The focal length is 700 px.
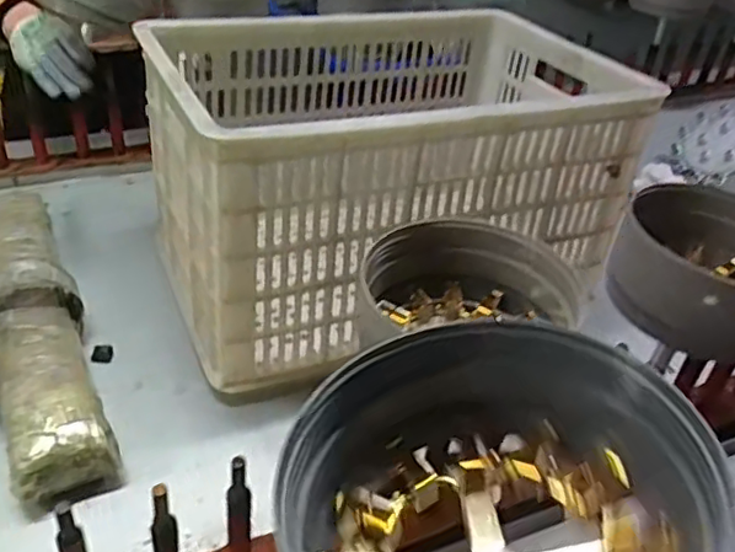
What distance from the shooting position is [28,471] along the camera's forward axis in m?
0.53

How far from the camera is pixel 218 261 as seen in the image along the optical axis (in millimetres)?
584

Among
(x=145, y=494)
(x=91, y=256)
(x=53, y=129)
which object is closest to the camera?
(x=145, y=494)

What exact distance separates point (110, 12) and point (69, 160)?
0.720 feet

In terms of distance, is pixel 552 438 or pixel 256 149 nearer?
pixel 552 438

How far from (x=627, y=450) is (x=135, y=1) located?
2.791 feet

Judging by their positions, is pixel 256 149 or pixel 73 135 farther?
pixel 73 135

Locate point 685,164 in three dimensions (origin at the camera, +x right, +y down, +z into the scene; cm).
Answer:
(56.0, -19.8, 125.0)

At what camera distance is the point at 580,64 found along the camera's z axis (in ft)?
2.64

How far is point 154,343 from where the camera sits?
28.25 inches

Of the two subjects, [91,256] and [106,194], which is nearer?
[91,256]

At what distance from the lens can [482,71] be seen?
945mm

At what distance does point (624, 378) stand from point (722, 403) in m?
0.57

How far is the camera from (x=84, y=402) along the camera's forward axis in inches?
22.92

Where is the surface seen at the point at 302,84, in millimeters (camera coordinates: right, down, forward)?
(-78, -233, 841)

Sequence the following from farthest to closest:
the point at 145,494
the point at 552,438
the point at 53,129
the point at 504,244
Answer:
the point at 53,129 → the point at 145,494 → the point at 504,244 → the point at 552,438

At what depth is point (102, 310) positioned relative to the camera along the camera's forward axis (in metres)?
0.75

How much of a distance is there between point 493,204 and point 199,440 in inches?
14.02

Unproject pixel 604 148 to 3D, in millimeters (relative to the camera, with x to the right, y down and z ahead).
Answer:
(243, -132, 725)

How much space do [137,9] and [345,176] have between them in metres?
0.48

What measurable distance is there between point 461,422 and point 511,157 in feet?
1.34

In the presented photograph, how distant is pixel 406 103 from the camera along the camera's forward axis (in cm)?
93.1

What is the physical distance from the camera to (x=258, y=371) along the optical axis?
671mm
